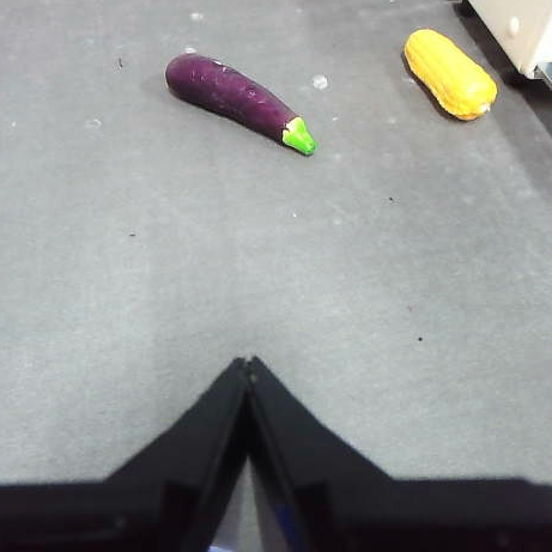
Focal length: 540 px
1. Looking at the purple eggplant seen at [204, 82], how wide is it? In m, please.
Probably around 0.037 metres.
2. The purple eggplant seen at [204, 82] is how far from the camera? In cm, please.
Depth: 50.7 centimetres.
